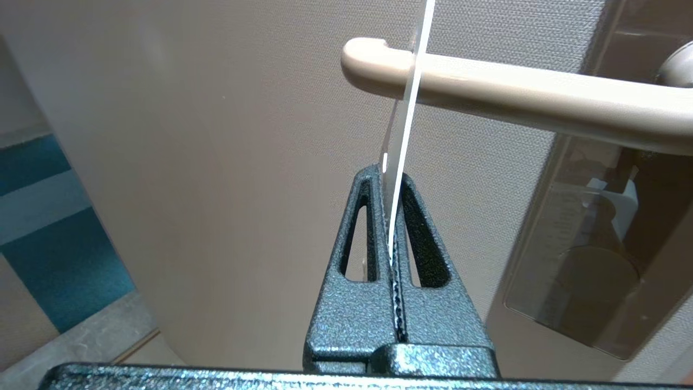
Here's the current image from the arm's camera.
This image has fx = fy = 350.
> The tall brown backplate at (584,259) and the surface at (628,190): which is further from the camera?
tall brown backplate at (584,259)
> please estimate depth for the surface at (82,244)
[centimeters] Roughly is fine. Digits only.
153
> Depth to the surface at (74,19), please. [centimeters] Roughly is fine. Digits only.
45
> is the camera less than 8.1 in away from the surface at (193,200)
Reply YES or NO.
NO
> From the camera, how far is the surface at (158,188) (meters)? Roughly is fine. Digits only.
0.54
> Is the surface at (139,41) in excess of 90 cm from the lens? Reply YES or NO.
NO
